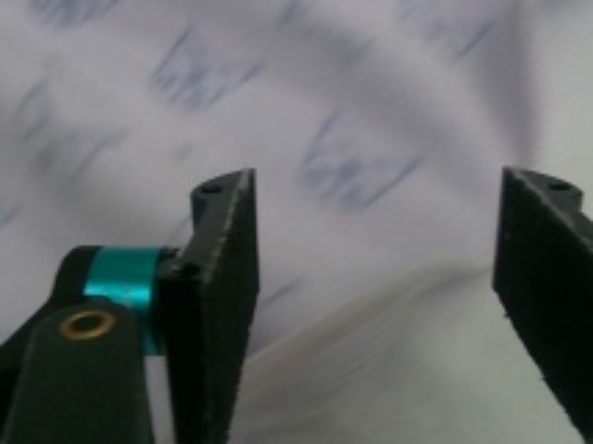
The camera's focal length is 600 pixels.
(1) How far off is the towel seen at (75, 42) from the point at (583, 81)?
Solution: 15.3 cm.
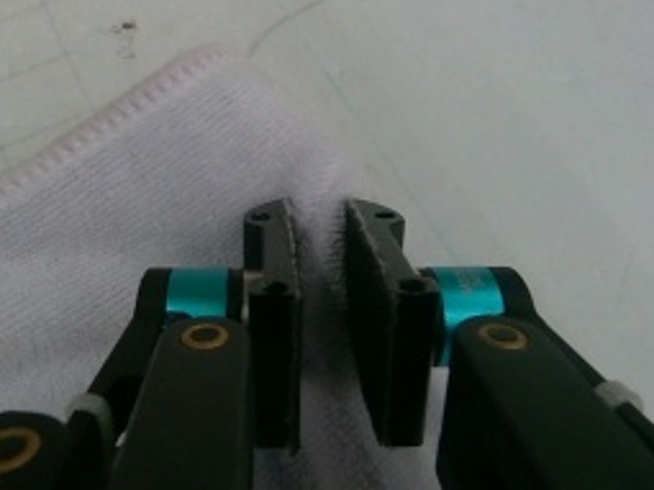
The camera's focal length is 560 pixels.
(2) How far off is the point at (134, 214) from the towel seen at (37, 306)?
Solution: 2.4 cm.
